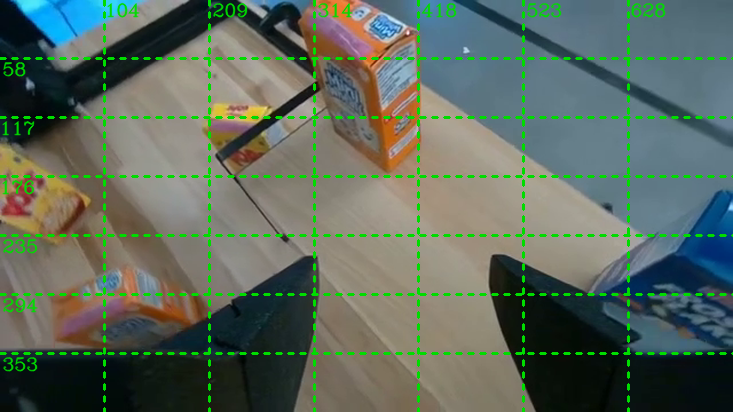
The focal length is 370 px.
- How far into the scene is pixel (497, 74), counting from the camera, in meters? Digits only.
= 1.73
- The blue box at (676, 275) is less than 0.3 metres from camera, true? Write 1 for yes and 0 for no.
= 1
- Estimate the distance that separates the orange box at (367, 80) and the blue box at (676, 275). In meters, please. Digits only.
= 0.19
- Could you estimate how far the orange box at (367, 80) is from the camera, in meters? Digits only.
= 0.23
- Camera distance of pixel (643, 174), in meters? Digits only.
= 1.42
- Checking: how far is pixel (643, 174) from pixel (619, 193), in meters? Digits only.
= 0.14
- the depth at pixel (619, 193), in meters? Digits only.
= 1.39
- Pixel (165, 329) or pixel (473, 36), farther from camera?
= pixel (473, 36)
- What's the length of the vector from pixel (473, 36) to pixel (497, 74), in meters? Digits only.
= 0.30
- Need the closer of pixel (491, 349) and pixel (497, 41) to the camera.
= pixel (491, 349)
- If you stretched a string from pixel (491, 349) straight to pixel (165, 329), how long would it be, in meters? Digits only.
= 0.32
